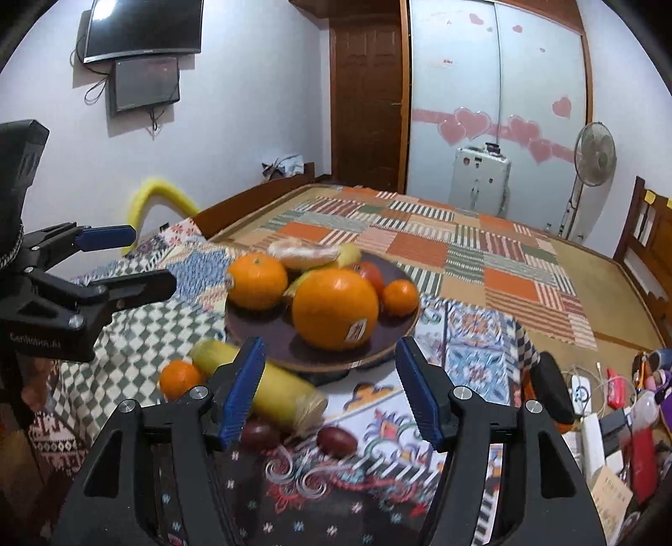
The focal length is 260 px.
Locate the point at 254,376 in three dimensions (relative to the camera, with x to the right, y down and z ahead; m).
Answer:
(-0.029, 0.039, 0.095)

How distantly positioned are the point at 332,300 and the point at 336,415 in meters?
0.086

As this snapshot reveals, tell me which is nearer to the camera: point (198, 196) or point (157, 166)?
point (157, 166)

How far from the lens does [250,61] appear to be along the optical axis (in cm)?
133.0

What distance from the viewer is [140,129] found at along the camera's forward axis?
2.896 feet

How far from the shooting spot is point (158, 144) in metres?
1.019

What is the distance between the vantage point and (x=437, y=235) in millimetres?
856

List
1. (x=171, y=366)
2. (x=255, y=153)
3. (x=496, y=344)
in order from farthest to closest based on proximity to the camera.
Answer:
(x=255, y=153) > (x=496, y=344) > (x=171, y=366)

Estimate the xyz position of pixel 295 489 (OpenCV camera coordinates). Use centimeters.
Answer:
(-2.1, 13.3, 12.3)

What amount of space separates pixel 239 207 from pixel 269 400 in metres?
0.938

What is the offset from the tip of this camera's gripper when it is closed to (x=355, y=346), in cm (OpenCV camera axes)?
(1.9, 1.5, 6.3)

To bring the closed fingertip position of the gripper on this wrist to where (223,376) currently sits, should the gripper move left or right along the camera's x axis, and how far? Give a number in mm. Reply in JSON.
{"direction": "left", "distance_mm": 39}

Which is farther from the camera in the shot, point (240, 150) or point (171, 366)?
point (240, 150)

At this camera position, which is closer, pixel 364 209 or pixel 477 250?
pixel 477 250

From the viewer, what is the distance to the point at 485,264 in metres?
0.698

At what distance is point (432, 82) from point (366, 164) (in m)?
1.232

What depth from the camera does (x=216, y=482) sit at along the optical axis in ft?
0.141

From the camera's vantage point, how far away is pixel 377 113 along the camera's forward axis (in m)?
2.197

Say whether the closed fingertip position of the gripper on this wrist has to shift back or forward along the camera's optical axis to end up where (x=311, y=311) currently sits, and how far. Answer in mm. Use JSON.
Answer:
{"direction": "forward", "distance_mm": 54}

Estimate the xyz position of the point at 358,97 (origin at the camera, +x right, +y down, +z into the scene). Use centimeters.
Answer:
(30.3, -186.0, 218.1)

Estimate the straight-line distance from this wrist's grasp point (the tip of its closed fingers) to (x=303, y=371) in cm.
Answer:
6.1

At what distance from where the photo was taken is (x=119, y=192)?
903mm

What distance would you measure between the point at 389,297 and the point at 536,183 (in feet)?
6.711

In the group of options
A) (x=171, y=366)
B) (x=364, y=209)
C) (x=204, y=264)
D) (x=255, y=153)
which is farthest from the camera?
(x=255, y=153)

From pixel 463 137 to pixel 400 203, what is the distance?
106.4 centimetres

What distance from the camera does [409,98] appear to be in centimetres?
153.6

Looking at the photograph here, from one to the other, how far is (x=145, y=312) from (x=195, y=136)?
4.674 ft
